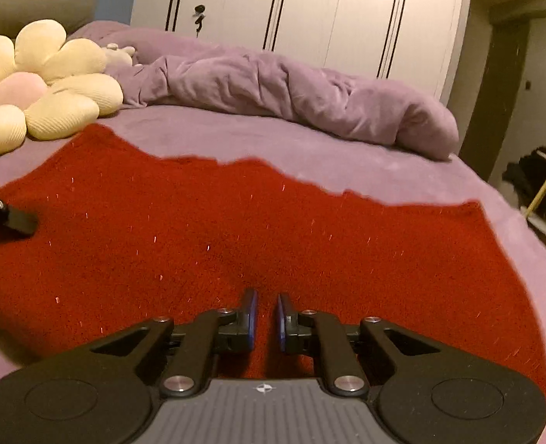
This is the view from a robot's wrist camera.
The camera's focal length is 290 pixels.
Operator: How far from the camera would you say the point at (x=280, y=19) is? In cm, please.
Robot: 162.8cm
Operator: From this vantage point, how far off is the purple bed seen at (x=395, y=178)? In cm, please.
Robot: 48.8cm
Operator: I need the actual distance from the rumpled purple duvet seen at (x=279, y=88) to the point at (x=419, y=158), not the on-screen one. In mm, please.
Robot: 412mm
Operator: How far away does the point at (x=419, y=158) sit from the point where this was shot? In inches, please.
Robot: 27.0in
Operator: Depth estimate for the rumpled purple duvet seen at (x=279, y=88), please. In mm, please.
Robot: 700mm
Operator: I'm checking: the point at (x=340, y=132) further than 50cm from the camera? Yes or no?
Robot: yes
